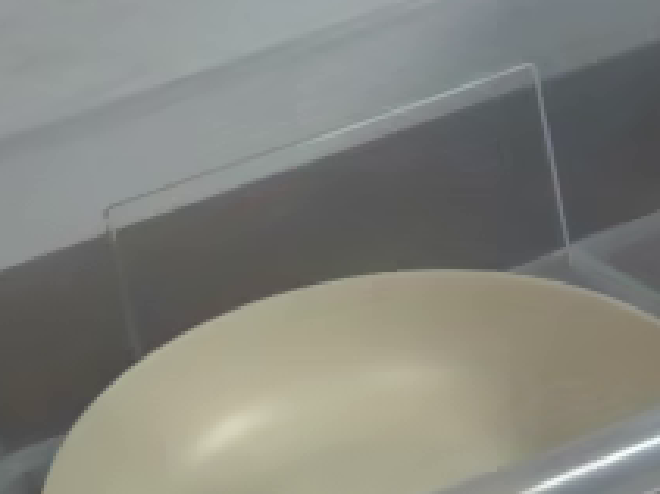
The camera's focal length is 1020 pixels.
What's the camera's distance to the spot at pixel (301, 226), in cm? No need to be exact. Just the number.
44
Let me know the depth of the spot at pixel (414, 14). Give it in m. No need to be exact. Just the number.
0.43
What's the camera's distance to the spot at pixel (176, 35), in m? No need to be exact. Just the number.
0.60
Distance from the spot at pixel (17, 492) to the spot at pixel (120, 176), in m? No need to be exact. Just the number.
0.13
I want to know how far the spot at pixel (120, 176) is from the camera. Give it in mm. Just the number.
394
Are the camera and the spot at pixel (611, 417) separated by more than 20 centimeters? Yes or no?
yes
